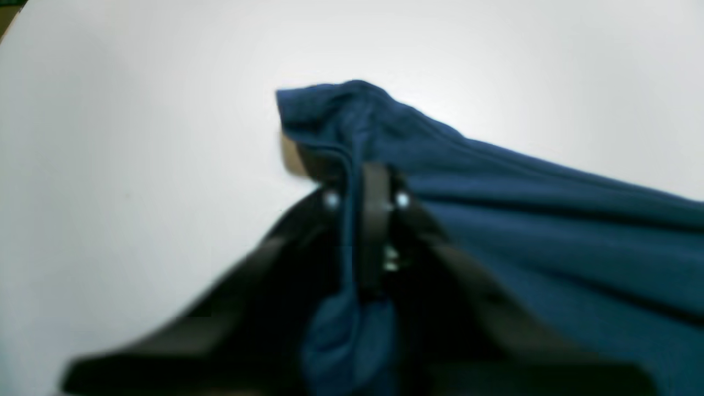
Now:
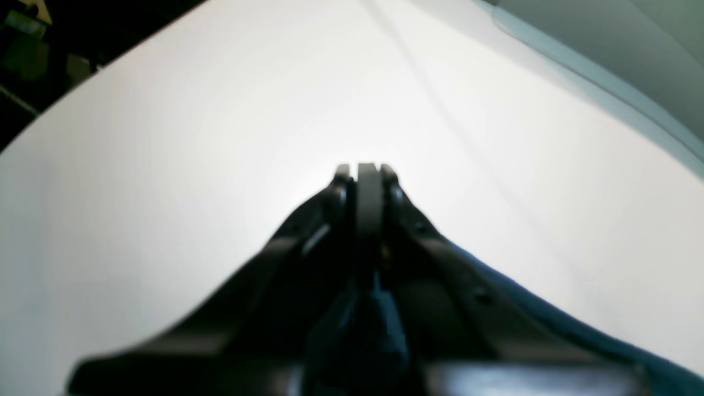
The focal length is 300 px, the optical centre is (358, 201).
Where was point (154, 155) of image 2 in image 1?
[95, 73]
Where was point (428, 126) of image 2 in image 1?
out of view
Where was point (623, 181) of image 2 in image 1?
out of view
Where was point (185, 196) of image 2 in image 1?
[144, 127]
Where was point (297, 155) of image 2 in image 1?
[317, 14]
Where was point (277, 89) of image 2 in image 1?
out of view
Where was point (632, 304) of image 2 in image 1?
out of view
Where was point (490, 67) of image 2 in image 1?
out of view
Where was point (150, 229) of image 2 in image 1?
[101, 192]
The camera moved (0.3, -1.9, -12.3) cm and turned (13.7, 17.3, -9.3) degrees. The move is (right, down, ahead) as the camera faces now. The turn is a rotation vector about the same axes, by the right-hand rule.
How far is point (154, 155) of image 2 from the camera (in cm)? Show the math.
Same point in image 1: (95, 73)
Lens distortion: small
Without the rotation = (95, 73) rotated by (-13.7, -17.3, 9.3) degrees = (-51, 61)
Shift in x = -51 - 154 = -205 px
Pixels from centre = -51 - 358 = -409 px
Depth = (focal length * move right - pixels from centre * move ahead) / shift = (300 * 0.3 - (-409) * (-12.3)) / (-205) = (90 - 5030.7) / (-205) = -4940.7 / (-205) = 24.1 cm
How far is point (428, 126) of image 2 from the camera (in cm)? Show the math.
Same point in image 1: out of view, so can't triangulate
Estimated depth: about 33.2 cm
